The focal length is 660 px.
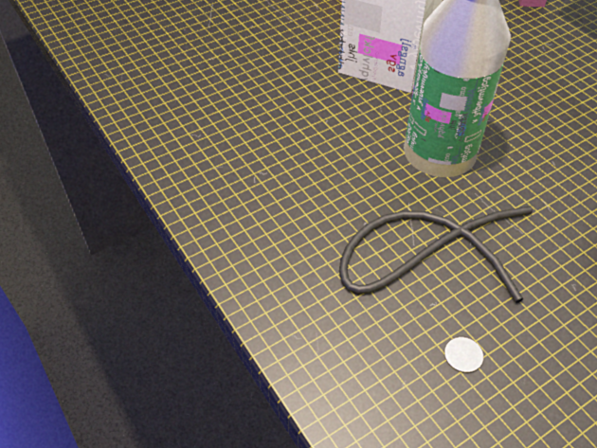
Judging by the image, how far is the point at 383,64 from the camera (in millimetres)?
608

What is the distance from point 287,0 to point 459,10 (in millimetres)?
309

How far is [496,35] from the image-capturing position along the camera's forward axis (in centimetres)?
45.5

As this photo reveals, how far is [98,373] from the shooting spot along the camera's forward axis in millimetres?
1152

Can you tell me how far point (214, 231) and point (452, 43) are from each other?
223mm

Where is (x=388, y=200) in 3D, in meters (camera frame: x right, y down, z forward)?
(0.072, -0.019, 0.534)

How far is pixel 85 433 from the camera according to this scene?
1086 mm

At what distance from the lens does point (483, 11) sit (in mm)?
445

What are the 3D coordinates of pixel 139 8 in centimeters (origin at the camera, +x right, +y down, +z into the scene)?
(-16.8, -22.9, 70.7)

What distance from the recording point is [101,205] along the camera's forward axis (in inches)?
48.68

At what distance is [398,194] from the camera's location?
53.7cm

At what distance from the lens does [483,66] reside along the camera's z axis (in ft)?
1.521

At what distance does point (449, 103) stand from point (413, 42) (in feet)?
0.365

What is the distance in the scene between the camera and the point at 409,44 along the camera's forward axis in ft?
1.900

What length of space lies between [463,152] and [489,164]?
4.2 cm

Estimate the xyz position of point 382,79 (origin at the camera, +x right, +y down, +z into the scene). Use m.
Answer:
(0.079, -0.136, 0.620)
